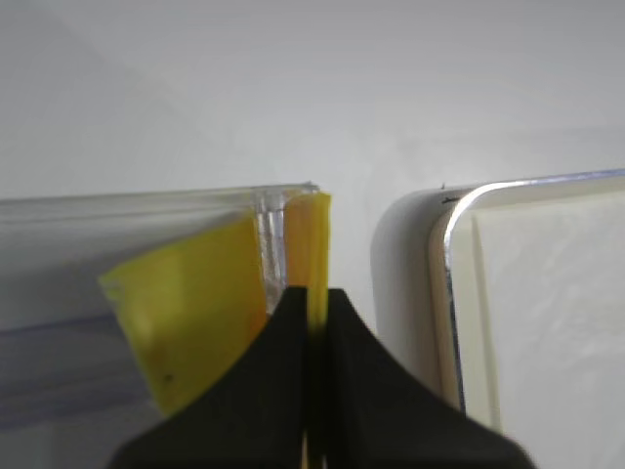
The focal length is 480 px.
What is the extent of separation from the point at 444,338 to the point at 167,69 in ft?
0.536

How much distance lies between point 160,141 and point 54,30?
53mm

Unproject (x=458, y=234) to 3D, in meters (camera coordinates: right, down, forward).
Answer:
(0.068, 0.010, 0.225)

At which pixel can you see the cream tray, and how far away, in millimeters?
(443, 255), 206 millimeters

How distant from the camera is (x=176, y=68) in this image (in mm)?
189

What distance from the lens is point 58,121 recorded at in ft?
0.577

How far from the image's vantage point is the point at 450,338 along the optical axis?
0.687ft

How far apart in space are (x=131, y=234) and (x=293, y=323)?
0.109 meters

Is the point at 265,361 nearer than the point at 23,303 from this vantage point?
Yes

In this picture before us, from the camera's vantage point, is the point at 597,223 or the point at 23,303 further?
the point at 597,223

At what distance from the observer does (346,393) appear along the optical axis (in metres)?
0.072

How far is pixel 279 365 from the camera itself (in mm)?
81

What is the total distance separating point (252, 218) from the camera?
195 mm

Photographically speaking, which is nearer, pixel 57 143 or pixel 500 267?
pixel 57 143

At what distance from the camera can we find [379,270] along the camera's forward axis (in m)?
0.214

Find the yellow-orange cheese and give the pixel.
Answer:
(312,238)

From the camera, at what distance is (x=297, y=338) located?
91 millimetres

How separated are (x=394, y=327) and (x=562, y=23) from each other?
17.7cm

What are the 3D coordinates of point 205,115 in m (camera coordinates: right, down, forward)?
(-0.043, -0.039, 0.192)
